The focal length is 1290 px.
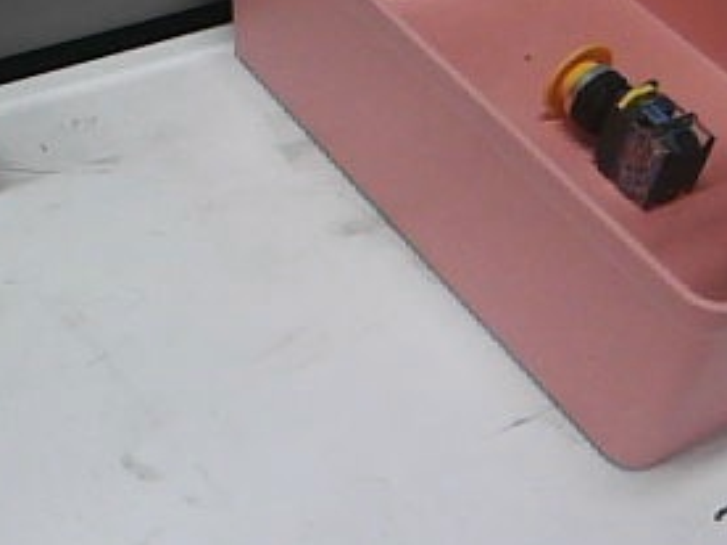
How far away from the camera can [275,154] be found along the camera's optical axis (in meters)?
0.585

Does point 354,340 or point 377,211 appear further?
point 377,211

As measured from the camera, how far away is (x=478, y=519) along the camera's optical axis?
0.458 meters

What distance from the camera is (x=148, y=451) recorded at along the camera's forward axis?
1.515 feet

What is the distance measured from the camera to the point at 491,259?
1.635 ft

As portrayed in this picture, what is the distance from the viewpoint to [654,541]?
46.1 cm

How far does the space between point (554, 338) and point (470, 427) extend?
4.6cm

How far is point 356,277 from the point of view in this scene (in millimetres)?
535

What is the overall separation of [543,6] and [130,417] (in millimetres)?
346

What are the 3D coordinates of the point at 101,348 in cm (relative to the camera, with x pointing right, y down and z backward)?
(-10.1, 2.9, -49.4)

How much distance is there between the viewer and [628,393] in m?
0.455

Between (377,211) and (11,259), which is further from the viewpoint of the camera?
(377,211)

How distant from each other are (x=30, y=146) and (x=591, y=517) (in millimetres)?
290

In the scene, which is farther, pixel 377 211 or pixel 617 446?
pixel 377 211

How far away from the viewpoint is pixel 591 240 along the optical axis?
1.436 feet

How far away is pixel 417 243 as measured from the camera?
0.544 m

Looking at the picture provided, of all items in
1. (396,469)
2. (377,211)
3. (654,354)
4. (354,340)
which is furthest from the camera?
(377,211)

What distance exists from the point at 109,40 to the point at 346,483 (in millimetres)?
271

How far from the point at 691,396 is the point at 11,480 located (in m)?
0.238

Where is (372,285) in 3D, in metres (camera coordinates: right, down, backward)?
(0.004, 0.006, -0.534)

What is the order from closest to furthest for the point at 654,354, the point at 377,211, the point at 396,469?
the point at 654,354
the point at 396,469
the point at 377,211

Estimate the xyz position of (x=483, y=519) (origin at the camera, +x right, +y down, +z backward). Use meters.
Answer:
(0.043, 0.088, -0.458)

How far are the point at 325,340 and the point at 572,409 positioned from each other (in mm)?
99
